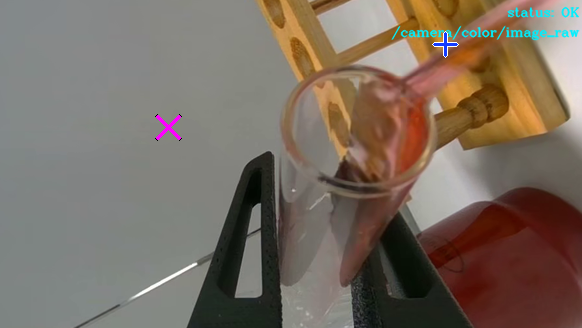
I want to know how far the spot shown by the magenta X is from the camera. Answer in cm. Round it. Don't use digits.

Thirty-eight centimetres

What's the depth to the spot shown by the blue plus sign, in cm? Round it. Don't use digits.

Twenty-one centimetres

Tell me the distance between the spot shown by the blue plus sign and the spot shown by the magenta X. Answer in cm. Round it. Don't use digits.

Twenty-five centimetres

